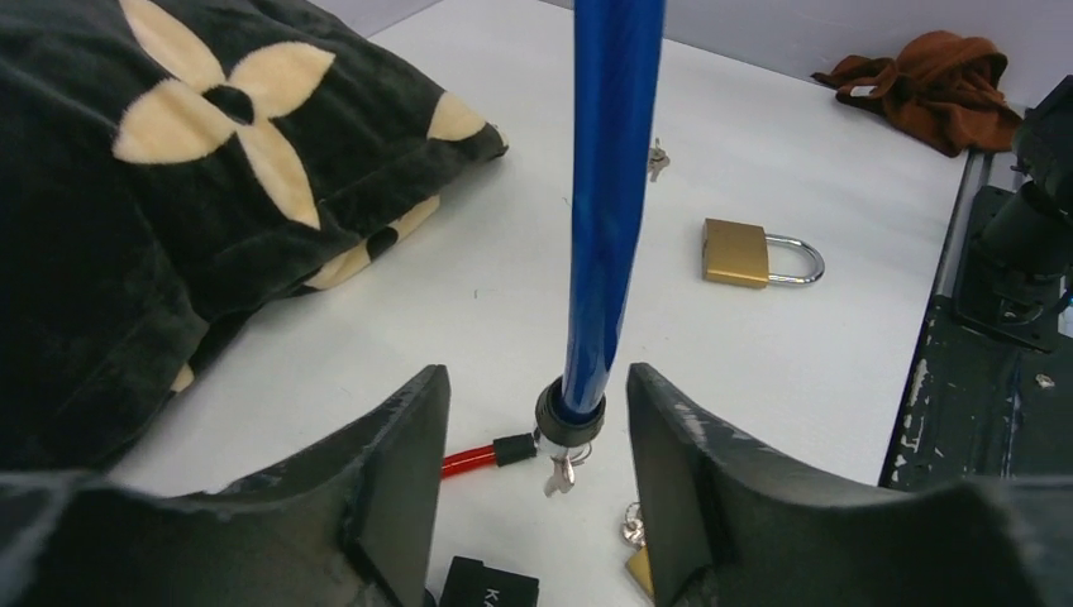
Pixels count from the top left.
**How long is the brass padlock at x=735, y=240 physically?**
0.11 m.

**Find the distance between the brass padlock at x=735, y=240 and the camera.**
0.46 m.

